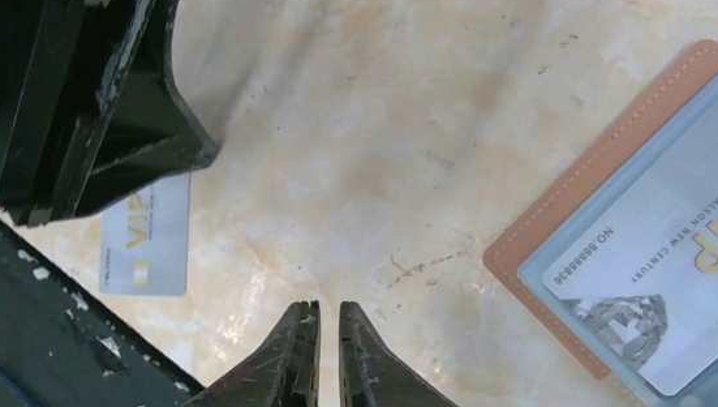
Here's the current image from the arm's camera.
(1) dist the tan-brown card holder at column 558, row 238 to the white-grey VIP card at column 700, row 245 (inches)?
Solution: 1.7
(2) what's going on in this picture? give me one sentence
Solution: a gripper is pointed at a marbled beige surface with a few dark marks, with some flat items and worn dark green objects around the sides.
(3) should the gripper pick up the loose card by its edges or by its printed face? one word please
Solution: edges
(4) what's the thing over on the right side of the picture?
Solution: it's a tan-brown card holder with a silvery card showing in it.
